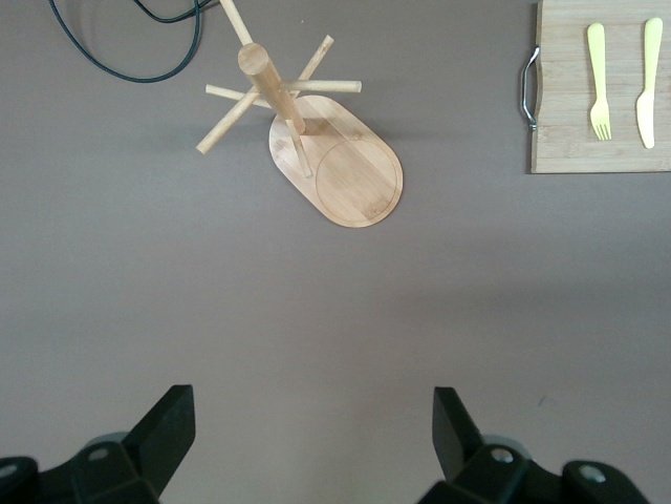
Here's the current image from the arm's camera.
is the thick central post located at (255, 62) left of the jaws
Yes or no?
yes

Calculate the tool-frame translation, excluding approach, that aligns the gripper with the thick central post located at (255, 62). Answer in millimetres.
left: 55 mm / up: 199 mm

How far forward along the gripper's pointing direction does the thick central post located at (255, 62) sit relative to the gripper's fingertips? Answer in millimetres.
around 169 mm

